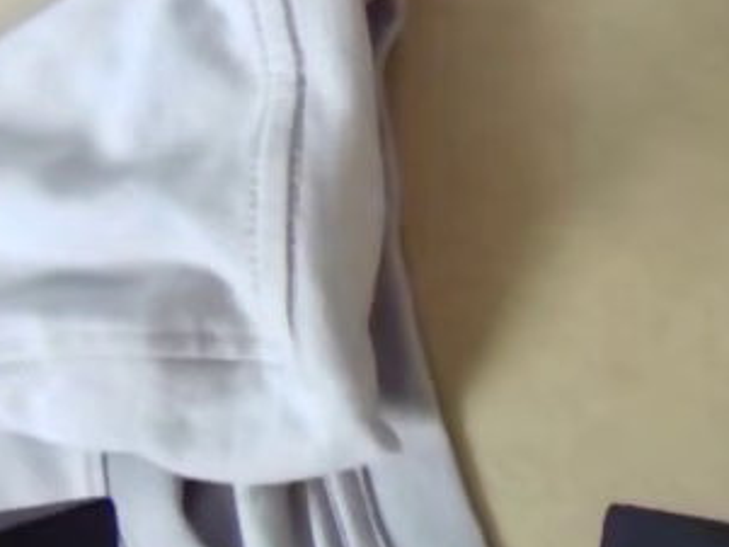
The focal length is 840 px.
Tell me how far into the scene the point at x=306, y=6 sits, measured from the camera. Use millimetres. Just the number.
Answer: 147
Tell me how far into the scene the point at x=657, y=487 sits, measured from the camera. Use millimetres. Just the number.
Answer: 149
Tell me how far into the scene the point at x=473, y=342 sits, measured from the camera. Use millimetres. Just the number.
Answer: 163
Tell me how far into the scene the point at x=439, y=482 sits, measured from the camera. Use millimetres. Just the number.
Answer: 160
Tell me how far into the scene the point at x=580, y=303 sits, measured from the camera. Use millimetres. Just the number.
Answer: 158
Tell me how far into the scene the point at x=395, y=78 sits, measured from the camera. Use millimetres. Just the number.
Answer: 176
